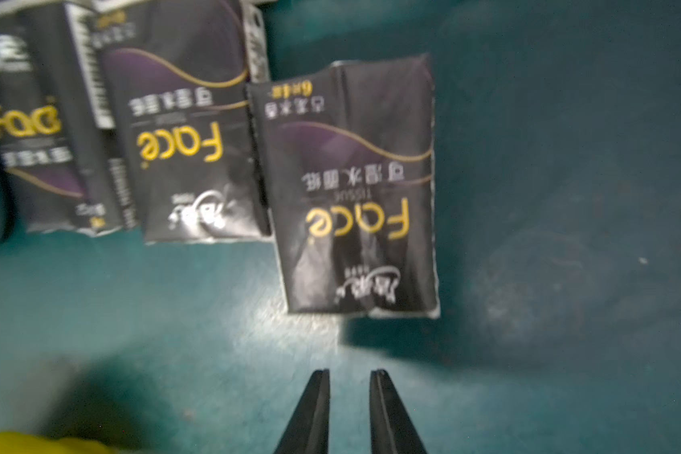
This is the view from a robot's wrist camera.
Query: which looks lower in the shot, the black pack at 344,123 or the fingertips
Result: The fingertips.
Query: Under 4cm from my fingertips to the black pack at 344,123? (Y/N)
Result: N.
